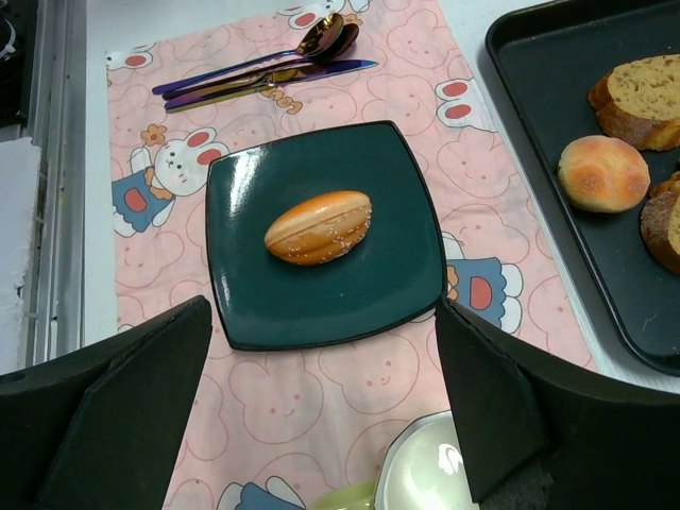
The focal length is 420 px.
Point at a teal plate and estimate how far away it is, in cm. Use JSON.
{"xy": [277, 305], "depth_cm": 32.2}
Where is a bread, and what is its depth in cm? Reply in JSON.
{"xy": [329, 223], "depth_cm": 29.7}
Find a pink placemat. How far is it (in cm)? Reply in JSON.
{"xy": [289, 427], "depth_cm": 30.7}
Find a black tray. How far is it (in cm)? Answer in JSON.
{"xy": [550, 50], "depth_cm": 39.8}
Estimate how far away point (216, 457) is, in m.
0.306
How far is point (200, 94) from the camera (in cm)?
42.3
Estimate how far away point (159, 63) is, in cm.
44.4
